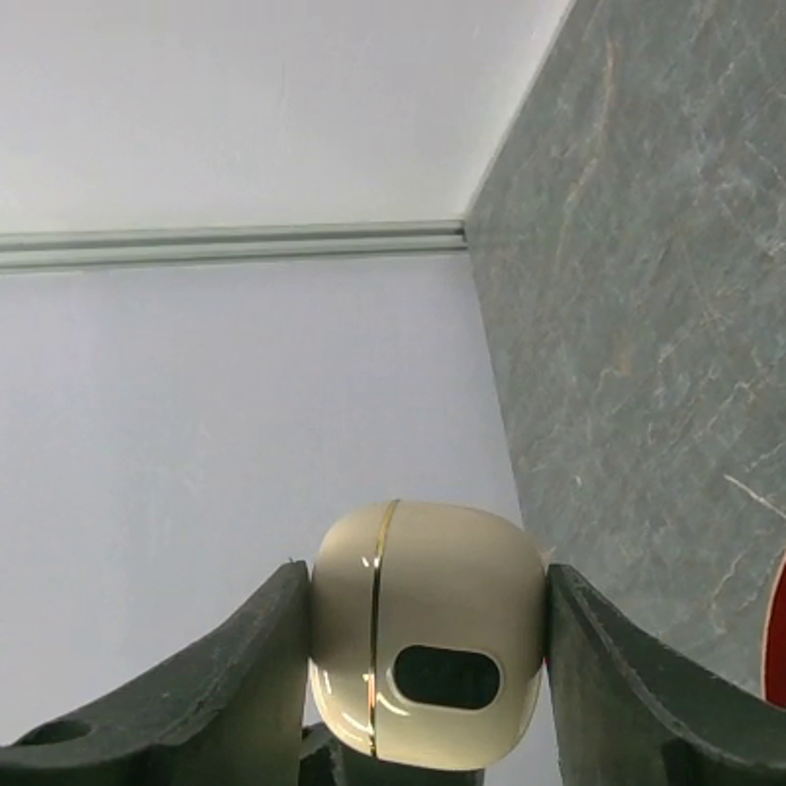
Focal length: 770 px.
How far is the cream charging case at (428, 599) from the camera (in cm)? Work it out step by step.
Real size ~ 5.0 cm
Edges: (425, 767), (430, 504)
Apparent size = sqrt((430 - 425)**2 + (767 - 504)**2) = 263 px
Distance = focal length * real size / apparent size = 770 * 5.0 / 263 = 14.6 cm
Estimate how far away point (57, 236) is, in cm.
79.8
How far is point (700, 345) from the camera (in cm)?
46.5
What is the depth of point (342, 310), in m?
0.88
